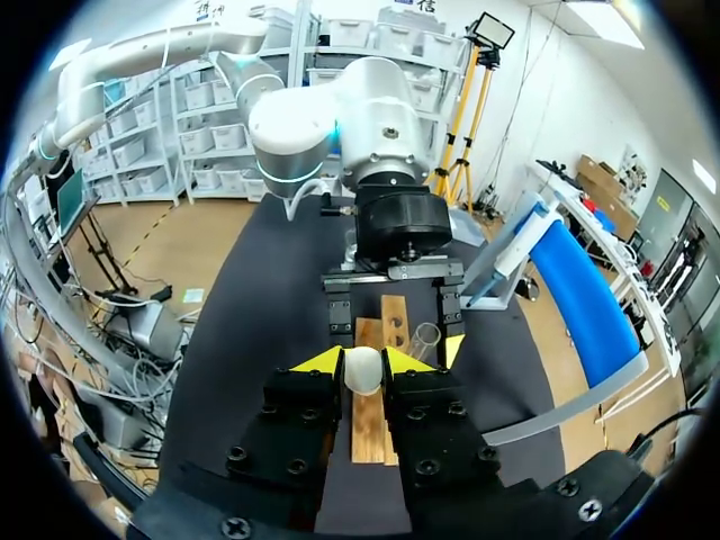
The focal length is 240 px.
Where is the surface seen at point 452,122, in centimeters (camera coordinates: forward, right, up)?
(140.9, 63.1, 101.1)

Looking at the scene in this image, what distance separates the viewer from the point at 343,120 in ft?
0.731

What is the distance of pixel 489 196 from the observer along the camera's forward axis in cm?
238.8

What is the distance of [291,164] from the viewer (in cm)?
25.8

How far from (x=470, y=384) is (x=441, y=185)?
1.664m

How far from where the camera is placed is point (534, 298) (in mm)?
1564

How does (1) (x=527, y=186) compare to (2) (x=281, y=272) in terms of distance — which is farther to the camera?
(1) (x=527, y=186)

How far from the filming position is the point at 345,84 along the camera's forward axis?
0.722 ft

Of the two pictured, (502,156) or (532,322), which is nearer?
(532,322)

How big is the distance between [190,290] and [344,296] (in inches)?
60.46

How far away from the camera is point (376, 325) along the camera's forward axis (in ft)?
1.296

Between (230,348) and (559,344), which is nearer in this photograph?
(230,348)

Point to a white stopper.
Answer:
[362,369]

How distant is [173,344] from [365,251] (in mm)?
1204

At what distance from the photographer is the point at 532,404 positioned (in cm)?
29.8

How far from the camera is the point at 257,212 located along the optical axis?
62.2cm

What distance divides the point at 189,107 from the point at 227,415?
2323 mm

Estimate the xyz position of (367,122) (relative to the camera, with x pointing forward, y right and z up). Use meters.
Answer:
(0.203, 0.002, 0.137)
